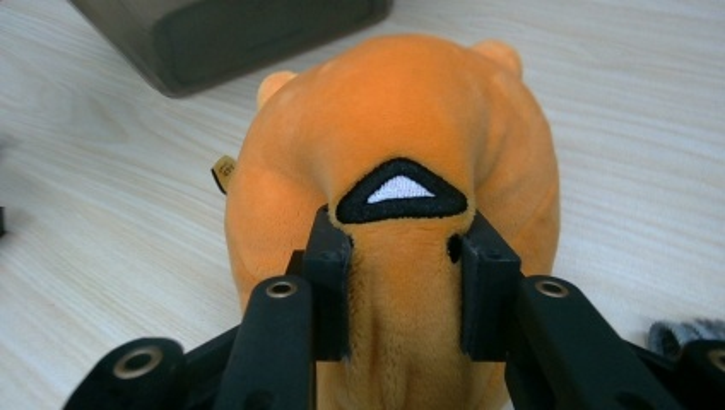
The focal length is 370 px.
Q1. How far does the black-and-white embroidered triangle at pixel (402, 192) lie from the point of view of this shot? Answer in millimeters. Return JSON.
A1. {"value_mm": 82}

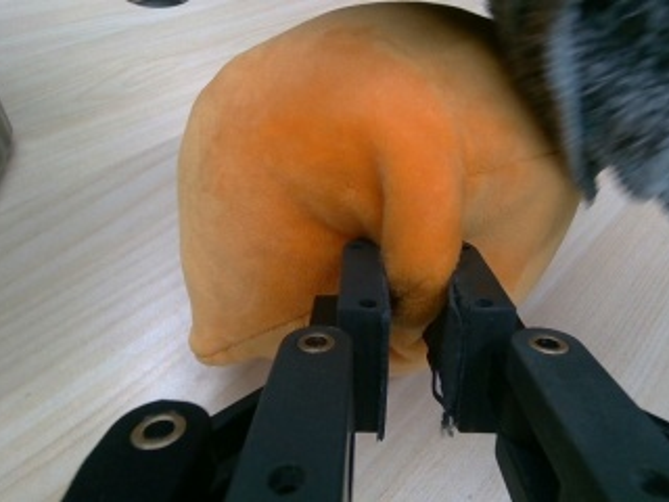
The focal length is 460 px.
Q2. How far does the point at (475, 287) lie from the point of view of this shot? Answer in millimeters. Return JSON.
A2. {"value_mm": 81}

